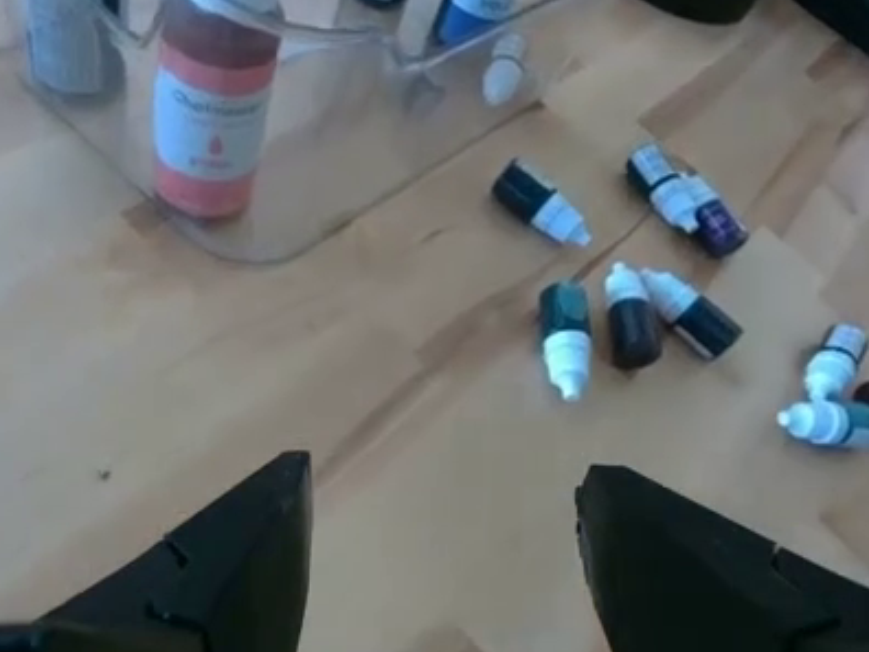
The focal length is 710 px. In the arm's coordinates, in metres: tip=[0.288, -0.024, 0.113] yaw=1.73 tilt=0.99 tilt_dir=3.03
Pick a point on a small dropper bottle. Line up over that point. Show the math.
Small dropper bottle: pixel (637, 347)
Where the gripper would land: (275, 642)
Error right in the picture ≈ 0.129 m
Error up in the picture ≈ 0.115 m
Picture right, in the arm's axes = (cos(yaw), sin(yaw)) = (cos(1.73), sin(1.73)) = (-0.159, 0.987)
Picture up, in the arm's axes = (-sin(yaw), cos(yaw)) = (-0.987, -0.159)
Move = error right × picture right + error up × picture up = 0.129 × (-0.159, 0.987) + 0.115 × (-0.987, -0.159) = (-0.134, 0.109) m
New position = tip + move = (0.288, -0.024) + (-0.134, 0.109) = (0.154, 0.085) m
Length of the move = √((-0.134)² + 0.109²) = 0.173 m
Lined up before moving (within 0.02 m)? 0.173 ≥ 0.02, so no
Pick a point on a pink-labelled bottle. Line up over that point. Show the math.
Pink-labelled bottle: pixel (218, 55)
Where the gripper would land: (275, 642)
Error right in the picture ≈ -0.048 m
Error up in the picture ≈ 0.143 m
Picture right, in the arm's axes = (cos(yaw), sin(yaw)) = (cos(1.73), sin(1.73)) = (-0.159, 0.987)
Picture up, in the arm's axes = (-sin(yaw), cos(yaw)) = (-0.987, -0.159)
Move = error right × picture right + error up × picture up = -0.048 × (-0.159, 0.987) + 0.143 × (-0.987, -0.159) = (-0.134, -0.070) m
New position = tip + move = (0.288, -0.024) + (-0.134, -0.070) = (0.154, -0.094) m
Length of the move = √((-0.134)² + (-0.070)²) = 0.151 m
Lined up before moving (within 0.02 m)? 0.151 ≥ 0.02, so no
